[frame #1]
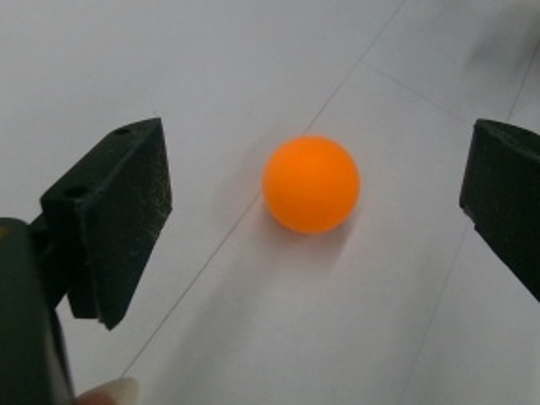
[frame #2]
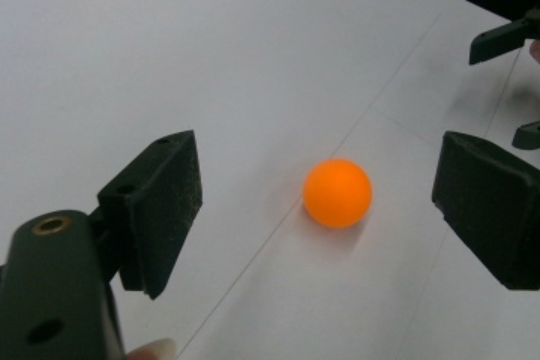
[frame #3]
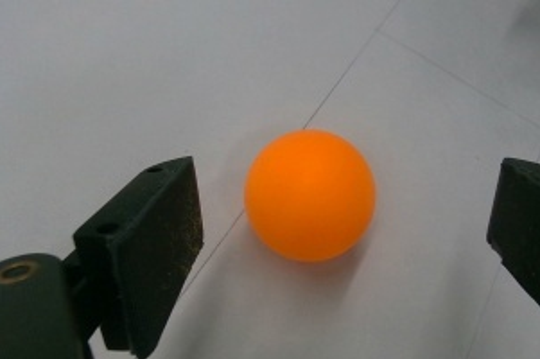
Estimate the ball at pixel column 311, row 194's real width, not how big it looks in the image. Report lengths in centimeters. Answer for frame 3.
about 3.8 cm
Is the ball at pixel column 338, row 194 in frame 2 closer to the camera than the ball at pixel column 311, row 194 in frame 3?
no
